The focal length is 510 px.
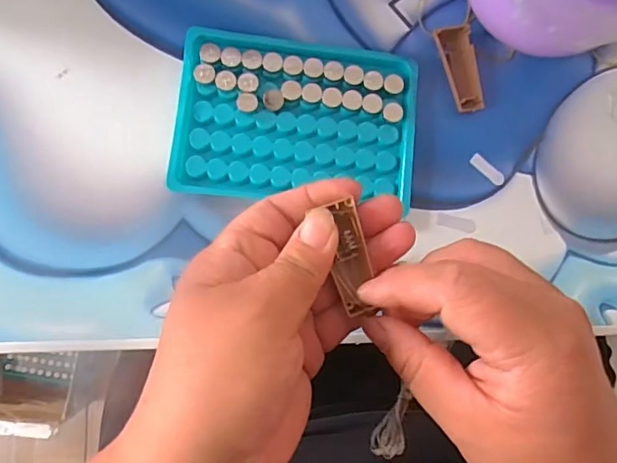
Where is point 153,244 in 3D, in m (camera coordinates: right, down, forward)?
(-0.084, 0.007, 0.276)

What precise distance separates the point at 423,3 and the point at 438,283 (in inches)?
7.96

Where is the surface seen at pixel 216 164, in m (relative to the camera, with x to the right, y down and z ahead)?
(-0.050, -0.036, 0.279)

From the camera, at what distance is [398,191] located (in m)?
0.287

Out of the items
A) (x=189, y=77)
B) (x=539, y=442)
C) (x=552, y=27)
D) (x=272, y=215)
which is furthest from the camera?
(x=189, y=77)

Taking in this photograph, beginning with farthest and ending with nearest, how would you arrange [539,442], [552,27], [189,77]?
[189,77], [552,27], [539,442]

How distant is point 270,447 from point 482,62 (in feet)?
0.797

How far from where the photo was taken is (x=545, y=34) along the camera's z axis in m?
0.262

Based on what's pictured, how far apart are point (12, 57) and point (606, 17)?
11.98 inches

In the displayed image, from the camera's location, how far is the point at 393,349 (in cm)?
21.2

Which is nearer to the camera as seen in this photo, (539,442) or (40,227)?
(539,442)

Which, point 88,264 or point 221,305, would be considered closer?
point 221,305

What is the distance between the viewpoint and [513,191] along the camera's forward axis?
299 mm

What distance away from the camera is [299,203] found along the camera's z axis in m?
0.229

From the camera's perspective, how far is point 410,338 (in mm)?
211

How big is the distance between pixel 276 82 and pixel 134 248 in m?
0.119

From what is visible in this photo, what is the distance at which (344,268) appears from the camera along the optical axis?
0.226m

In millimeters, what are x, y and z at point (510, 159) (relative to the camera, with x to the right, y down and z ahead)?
(118, -42, 301)

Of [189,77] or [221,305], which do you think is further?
[189,77]

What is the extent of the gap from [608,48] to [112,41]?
0.970 feet

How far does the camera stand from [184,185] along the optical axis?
0.907 ft

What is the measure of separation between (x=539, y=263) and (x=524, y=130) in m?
0.078

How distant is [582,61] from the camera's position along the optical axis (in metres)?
0.312
